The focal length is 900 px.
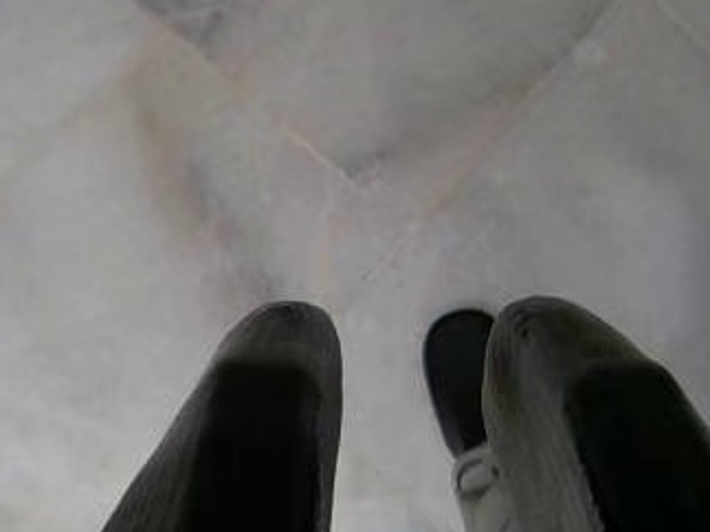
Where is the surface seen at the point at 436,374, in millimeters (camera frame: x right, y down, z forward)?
(59, 80, 660)

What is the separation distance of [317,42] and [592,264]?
0.27 m

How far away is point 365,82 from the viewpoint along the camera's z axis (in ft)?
2.25

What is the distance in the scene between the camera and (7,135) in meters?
0.72

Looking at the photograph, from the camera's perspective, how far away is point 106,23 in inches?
27.93

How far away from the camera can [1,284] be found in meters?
0.72

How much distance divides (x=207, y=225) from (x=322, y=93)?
13.5 cm

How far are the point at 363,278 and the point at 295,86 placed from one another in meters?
0.16

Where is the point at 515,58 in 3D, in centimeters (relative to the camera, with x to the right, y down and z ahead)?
(12.0, -15.5, 67.1)

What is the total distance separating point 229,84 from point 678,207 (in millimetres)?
351

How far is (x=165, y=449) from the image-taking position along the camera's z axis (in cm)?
7.7

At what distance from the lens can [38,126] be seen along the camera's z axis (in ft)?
2.35

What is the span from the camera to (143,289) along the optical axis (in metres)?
0.70

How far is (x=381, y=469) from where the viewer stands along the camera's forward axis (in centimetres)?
68.3

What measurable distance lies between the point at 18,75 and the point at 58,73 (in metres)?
0.03

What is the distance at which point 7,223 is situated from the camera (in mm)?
718

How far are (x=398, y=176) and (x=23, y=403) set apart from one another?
35.1 centimetres

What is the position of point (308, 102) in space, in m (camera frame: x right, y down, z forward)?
(-0.036, -0.126, 0.690)
